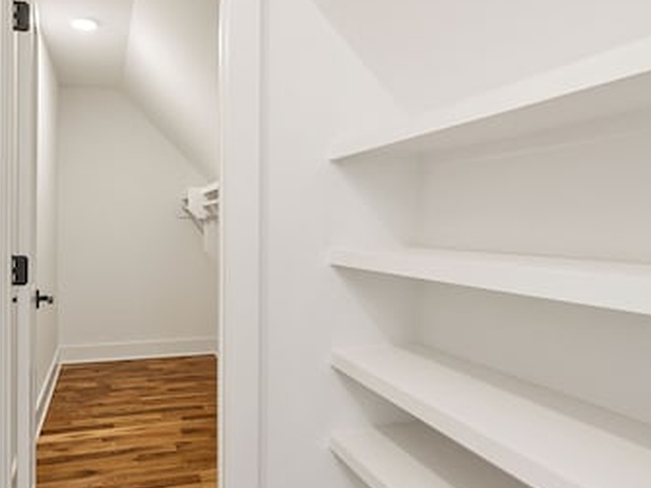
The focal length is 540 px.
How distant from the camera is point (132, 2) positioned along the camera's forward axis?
258cm

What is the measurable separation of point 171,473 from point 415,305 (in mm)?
1371

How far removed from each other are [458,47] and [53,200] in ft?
10.5

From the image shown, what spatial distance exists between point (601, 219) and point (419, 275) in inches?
14.9

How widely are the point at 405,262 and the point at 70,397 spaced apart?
275 cm

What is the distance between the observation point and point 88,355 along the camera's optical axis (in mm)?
3963

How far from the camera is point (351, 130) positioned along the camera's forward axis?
1.57 meters

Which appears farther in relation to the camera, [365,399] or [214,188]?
[214,188]

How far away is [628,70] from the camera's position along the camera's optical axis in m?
0.76

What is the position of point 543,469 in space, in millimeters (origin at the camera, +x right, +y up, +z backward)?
(337, -355, -899)

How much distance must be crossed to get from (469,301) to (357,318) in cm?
32

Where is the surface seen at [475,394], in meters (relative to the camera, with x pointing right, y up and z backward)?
(0.33, -0.33, -1.25)

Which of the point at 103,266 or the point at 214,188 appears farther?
the point at 103,266

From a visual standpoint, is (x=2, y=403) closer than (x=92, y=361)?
Yes

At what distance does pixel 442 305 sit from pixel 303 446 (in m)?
0.58

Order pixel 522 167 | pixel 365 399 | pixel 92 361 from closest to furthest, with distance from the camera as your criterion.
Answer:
pixel 522 167, pixel 365 399, pixel 92 361

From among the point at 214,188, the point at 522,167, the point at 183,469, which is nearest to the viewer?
the point at 522,167

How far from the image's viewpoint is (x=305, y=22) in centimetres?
151

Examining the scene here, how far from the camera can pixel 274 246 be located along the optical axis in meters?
1.50

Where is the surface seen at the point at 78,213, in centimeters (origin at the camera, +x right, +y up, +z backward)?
(-192, 23, -397)

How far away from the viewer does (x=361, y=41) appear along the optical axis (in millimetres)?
1515

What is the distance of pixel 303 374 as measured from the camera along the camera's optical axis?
1.55m

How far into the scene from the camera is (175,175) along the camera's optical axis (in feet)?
14.0
